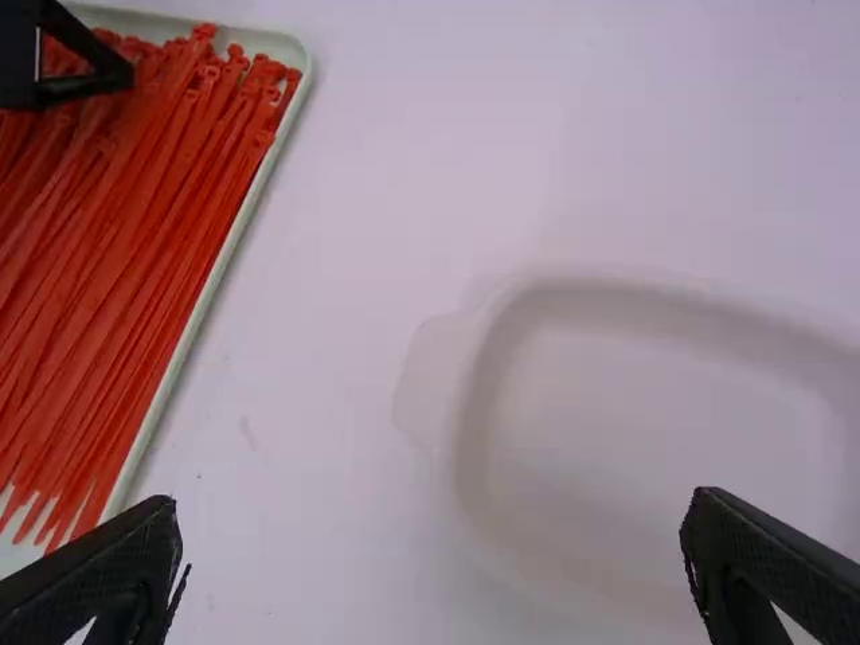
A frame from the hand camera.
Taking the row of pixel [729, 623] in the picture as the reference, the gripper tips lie above it.
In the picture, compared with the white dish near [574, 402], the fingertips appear lower.
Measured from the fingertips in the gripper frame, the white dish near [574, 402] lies 69 mm to the right, 74 mm down and 149 mm forward.
